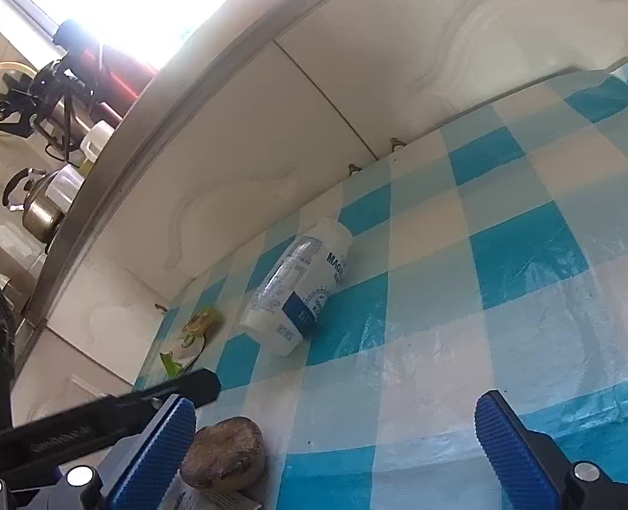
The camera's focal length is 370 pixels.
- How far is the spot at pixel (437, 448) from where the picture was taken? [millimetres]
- about 125 millimetres
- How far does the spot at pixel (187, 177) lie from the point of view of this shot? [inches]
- about 16.2 inches
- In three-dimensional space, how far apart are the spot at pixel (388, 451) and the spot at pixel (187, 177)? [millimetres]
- about 373 millimetres
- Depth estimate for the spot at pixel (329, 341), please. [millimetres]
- about 220 millimetres
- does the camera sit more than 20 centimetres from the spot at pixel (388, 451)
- no
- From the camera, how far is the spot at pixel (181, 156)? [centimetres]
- about 39.4 centimetres
